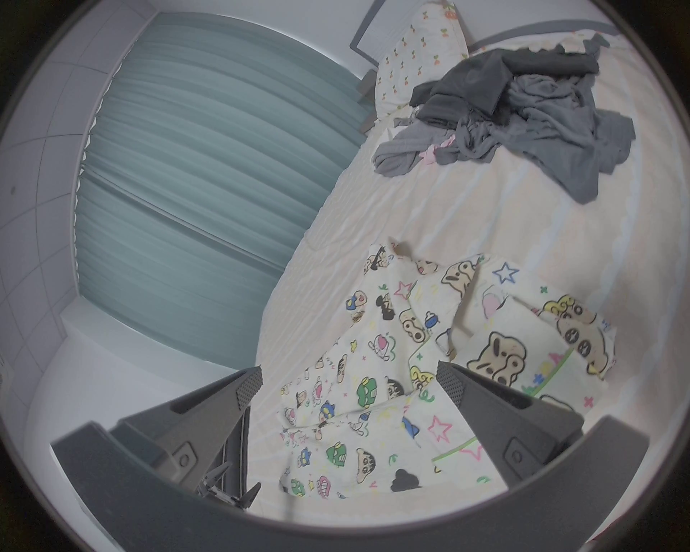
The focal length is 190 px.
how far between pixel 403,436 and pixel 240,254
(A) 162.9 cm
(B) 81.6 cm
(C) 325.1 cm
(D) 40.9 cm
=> A
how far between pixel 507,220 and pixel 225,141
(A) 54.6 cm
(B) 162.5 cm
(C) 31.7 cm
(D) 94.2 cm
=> B
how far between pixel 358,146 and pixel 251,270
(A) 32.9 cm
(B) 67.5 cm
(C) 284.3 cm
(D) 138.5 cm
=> D
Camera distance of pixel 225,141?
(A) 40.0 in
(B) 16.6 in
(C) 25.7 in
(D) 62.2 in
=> A
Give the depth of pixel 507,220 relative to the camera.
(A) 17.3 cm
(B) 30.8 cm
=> A
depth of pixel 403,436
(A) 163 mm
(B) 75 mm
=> A
